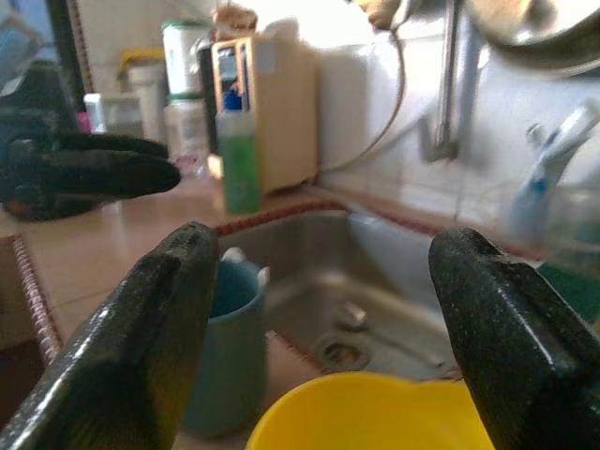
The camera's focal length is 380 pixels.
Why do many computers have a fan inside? The fan moves air through the computer to keep its parts from overheating.
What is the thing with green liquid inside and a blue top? A bottle of green liquid
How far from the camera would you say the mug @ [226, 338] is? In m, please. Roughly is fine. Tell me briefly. Maybe 0.20 metres.
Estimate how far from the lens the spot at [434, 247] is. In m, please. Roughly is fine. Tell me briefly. Approximately 0.09 metres.
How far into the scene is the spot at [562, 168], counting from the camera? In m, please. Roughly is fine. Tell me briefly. 0.45 metres.
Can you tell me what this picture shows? A gripper with dark fingers is at a kitchen counter with a metal sink, a blue-green cup, a bright yellow object and various containers against a tiled wall.
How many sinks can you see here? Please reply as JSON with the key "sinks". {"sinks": 1}
